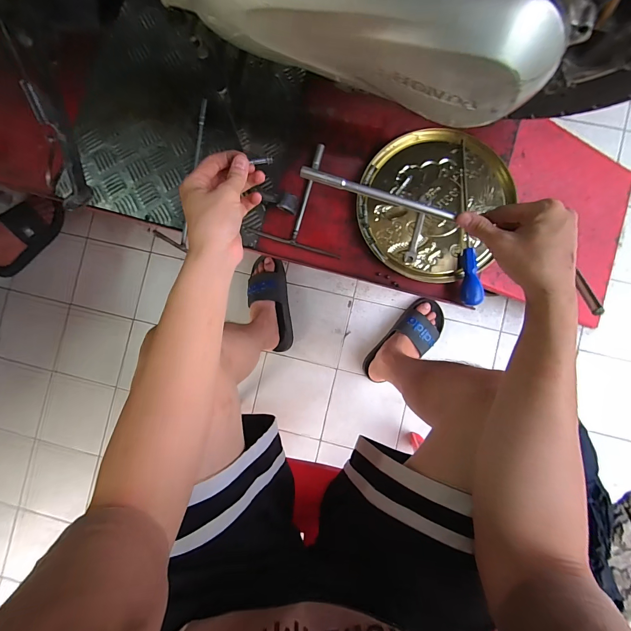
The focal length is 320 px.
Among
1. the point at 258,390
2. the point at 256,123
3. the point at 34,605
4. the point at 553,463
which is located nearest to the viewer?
the point at 34,605

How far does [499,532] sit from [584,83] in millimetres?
545

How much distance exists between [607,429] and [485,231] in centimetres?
90.9

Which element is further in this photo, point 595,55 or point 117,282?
point 117,282

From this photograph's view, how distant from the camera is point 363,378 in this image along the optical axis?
85.9cm

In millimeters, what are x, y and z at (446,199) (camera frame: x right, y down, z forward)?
(228, -201, 559)

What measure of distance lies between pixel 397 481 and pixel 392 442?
1.563ft

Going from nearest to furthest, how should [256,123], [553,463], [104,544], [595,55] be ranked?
[104,544] < [553,463] < [595,55] < [256,123]

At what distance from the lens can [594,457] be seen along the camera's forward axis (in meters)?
0.816

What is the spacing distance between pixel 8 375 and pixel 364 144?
46.45 inches

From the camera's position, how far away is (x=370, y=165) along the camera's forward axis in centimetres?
57.1

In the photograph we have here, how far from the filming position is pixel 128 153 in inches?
23.93

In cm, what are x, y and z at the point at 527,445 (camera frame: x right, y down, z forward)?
(19.2, 11.8, 29.3)

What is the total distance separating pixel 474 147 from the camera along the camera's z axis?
55.7cm

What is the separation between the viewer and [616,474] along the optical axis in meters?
0.806

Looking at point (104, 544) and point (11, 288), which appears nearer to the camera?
point (104, 544)

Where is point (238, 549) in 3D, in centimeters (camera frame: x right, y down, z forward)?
(-9.8, 29.8, 41.1)

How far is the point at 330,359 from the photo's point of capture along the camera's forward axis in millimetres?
881

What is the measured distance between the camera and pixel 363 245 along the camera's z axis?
1.852 feet

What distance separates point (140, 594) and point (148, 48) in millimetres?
831

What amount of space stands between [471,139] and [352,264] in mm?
297

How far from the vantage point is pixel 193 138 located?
60.2 centimetres
